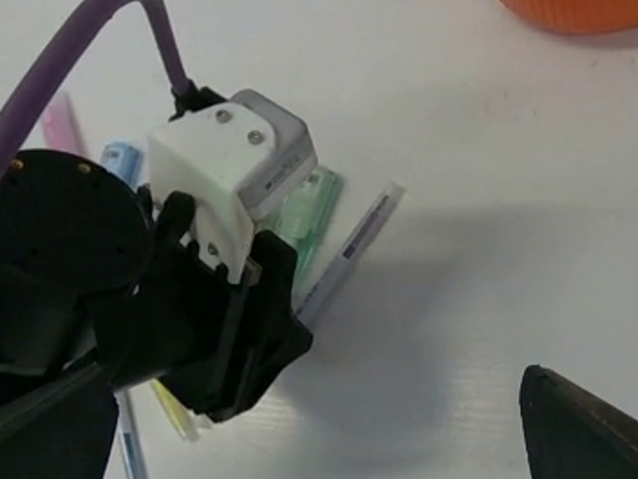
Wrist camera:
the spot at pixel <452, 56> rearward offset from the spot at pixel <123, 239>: 8.4 inches
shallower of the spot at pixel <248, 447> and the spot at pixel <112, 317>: the spot at pixel <112, 317>
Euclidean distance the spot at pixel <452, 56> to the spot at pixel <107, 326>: 11.6 inches
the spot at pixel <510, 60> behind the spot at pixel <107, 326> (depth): 7.5 inches
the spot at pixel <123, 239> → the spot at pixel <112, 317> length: 1.0 inches
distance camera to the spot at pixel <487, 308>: 15.2 inches
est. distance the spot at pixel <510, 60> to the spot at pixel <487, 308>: 5.9 inches
